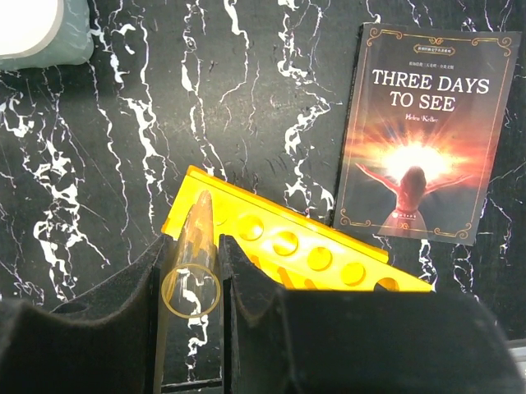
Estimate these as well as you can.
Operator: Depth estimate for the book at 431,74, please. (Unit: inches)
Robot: approximately 13.8 inches
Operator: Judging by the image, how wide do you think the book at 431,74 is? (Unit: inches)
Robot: approximately 5.8 inches
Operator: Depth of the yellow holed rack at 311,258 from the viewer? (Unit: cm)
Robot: approximately 29.8 centimetres
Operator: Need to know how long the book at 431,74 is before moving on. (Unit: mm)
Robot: approximately 209 millimetres
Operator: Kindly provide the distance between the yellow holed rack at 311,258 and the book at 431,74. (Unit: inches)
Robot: approximately 8.9 inches
